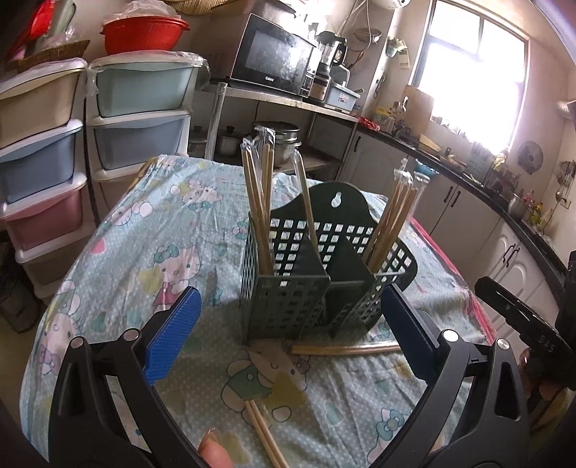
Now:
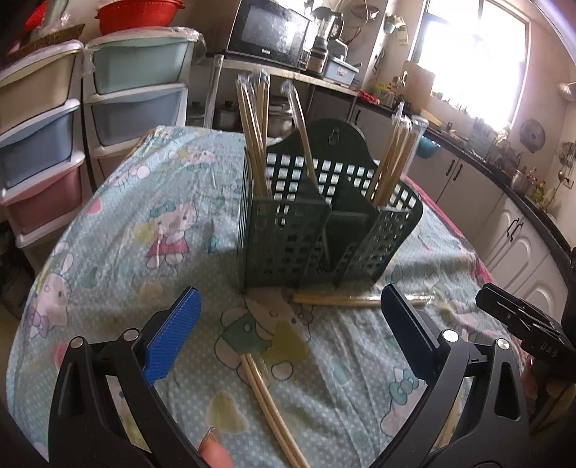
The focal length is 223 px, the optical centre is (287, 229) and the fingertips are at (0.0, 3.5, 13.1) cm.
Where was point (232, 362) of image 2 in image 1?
[237, 407]
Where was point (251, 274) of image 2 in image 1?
[254, 330]
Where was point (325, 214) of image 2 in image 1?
[325, 286]
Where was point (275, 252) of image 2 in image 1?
[276, 314]
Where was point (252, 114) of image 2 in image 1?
[256, 179]
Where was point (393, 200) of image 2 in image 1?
[390, 257]
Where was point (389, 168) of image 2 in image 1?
[388, 225]
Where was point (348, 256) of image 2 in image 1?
[344, 313]
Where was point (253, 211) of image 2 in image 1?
[258, 284]
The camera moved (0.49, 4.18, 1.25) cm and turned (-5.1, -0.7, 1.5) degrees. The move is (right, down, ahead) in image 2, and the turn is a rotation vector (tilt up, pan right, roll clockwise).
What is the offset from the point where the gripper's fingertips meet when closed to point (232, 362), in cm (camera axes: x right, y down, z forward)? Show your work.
Same point in image 1: (237, 407)
Lens distortion: too large to triangulate
Depth ≈ 15.5 cm
Right of the camera ≈ -4.5 cm
Down from the camera ≈ 10.9 cm
From the fingertips = (right, down, depth) - fingertips = (-4.5, 10.9, 15.5) - (0.0, 3.5, 13.1) = (-4.5, 7.4, 2.4) cm
Between the fingers? no
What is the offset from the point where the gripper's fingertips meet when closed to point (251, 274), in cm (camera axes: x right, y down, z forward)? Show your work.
Same point in image 1: (254, 330)
Lens distortion: too large to triangulate
Depth ≈ 20.4 cm
Right of the camera = (x - centre x) × depth / focal length = (251 - 287) × 20.4 / 223 = -3.3 cm
Down from the camera = (y - centre y) × depth / focal length = (274 - 229) × 20.4 / 223 = 4.1 cm
From the fingertips = (right, down, depth) - fingertips = (-3.3, 4.1, 20.4) - (0.0, 3.5, 13.1) = (-3.3, 0.6, 7.3) cm
Between the fingers? no
